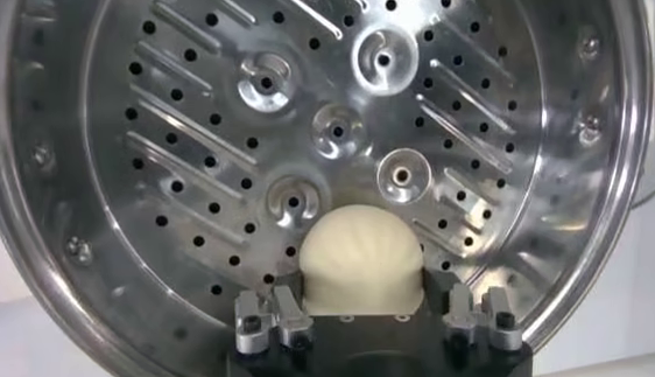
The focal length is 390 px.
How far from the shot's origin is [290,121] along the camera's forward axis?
23.1cm

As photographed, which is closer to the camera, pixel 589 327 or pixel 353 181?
pixel 353 181

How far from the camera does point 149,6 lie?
8.22 inches

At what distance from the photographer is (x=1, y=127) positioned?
154 mm

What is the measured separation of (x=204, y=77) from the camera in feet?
0.724

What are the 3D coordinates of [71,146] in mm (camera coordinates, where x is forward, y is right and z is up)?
(208, -134, 22)

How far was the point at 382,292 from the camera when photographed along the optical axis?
8.81 inches

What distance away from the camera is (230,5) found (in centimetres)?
21.5

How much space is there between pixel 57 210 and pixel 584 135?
28.0 cm

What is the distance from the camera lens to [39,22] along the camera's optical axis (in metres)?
0.166

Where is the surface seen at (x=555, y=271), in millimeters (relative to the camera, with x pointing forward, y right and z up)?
(210, 130, -47)

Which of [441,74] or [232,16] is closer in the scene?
[232,16]

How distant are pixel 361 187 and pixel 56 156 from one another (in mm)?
163

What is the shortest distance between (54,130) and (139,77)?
5.1 cm

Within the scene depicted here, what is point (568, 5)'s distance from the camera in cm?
20.3

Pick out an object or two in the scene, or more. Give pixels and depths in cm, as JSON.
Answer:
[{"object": "baozi", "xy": [359, 260], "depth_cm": 22.7}, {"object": "perforated tray", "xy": [323, 121], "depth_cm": 23.3}]

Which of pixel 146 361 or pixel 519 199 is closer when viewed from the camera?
pixel 146 361

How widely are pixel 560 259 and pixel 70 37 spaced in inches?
11.12
